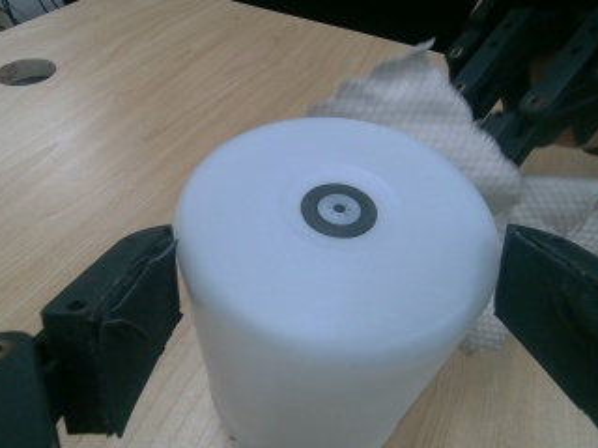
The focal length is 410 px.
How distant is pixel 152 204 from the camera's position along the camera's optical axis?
0.259m

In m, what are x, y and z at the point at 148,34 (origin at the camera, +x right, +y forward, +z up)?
(-0.158, 0.420, 0.200)

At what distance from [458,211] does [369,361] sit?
0.039 metres

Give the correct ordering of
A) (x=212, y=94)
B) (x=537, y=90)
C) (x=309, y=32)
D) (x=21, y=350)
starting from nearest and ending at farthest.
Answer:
(x=21, y=350)
(x=537, y=90)
(x=212, y=94)
(x=309, y=32)

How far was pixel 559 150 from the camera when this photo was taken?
1.109 feet

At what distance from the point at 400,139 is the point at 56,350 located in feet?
0.277

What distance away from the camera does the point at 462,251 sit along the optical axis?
8.2 centimetres

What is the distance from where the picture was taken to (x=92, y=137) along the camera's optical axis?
299 mm

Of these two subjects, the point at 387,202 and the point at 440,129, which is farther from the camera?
the point at 440,129

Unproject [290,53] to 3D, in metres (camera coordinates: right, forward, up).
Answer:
(-0.009, 0.414, 0.176)

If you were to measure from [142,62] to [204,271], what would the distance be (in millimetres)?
368

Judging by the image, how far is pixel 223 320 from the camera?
0.244 ft

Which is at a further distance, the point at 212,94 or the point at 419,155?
the point at 212,94

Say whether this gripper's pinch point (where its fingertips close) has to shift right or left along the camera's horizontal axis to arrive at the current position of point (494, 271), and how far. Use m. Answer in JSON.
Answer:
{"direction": "right", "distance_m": 0.031}

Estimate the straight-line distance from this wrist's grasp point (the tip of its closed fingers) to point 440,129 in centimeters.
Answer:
6.5

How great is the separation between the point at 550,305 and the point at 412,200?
0.108ft

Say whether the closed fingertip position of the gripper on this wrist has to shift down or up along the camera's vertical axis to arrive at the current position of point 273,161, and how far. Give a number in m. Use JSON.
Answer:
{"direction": "up", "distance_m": 0.021}

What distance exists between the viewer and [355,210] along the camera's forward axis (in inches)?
3.39

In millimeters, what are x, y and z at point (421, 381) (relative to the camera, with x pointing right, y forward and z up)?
(29, 95, -37)

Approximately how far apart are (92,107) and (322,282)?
0.322m

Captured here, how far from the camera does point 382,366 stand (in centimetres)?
7.0

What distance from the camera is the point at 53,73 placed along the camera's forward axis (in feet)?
1.162

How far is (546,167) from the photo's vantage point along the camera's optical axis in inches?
12.64

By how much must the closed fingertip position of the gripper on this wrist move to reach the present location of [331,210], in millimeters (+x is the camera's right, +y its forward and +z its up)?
(-2, -27, 9)

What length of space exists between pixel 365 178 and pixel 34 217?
0.234 m

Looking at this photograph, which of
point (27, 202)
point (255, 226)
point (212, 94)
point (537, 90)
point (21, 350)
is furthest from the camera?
point (212, 94)

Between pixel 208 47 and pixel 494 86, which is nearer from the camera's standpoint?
pixel 494 86
